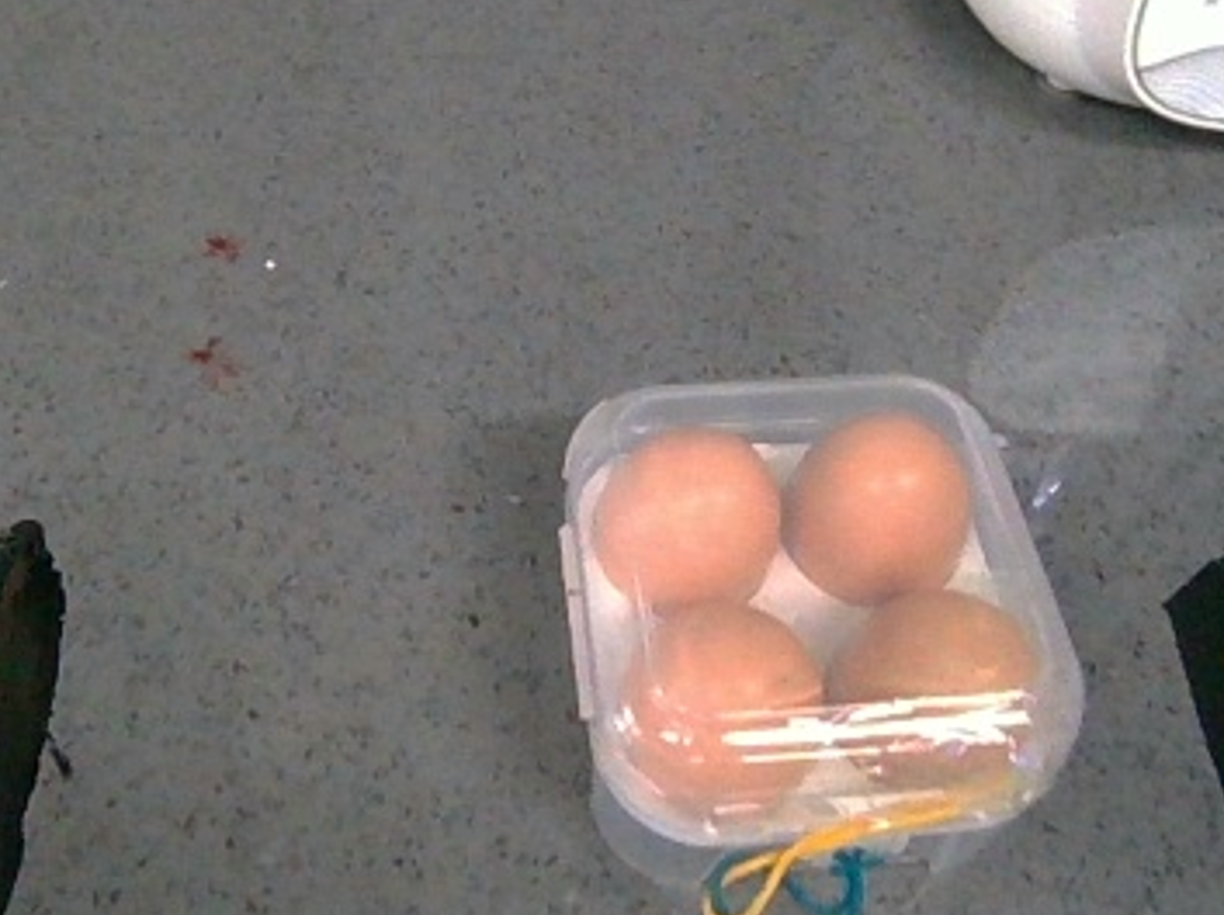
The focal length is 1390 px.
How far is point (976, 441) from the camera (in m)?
0.309
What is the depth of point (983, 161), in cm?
47.1
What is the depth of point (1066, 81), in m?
0.487
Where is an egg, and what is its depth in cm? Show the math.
Pixel: (882, 490)
Edge pixels: (785, 507), (969, 507)
Span in pixels = 969 − 785 = 184 px
Real span ≈ 4.0 cm
Distance = focal length × real span / span in pixels = 1390 × 4.0 / 184 = 30.2 cm
